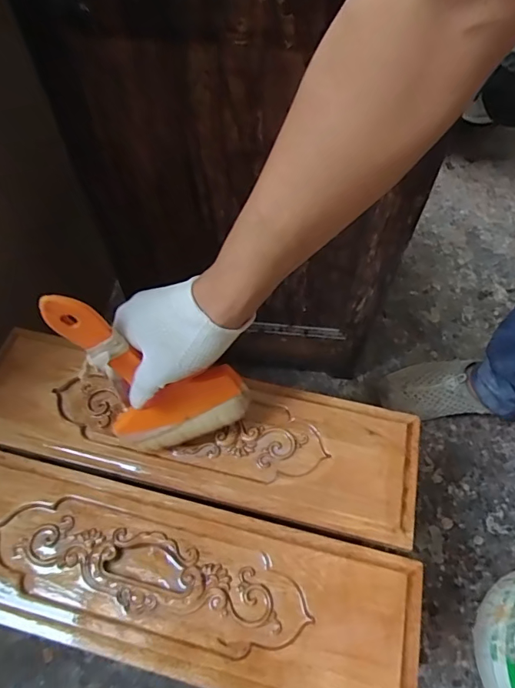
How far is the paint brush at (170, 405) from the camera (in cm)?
37.6
